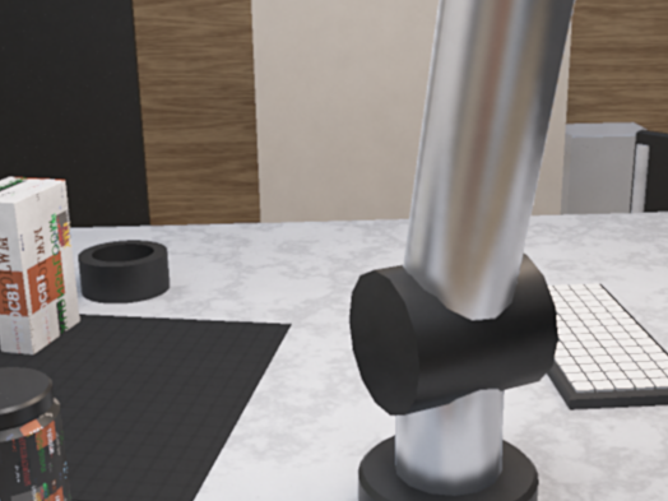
Input: What distance separates the box located at x=18, y=264 from the keyboard located at x=612, y=356?
Output: 609 mm
Input: Could you estimate how far the keyboard located at x=612, y=356 is from the camera?
Output: 965 mm
Input: Where along the depth axis is pixel x=404, y=462, counting from the camera?
Output: 709 mm
Input: What's the as-the-crow-flies distance from the jar located at x=7, y=472 to pixel x=451, y=385?
Output: 296 mm
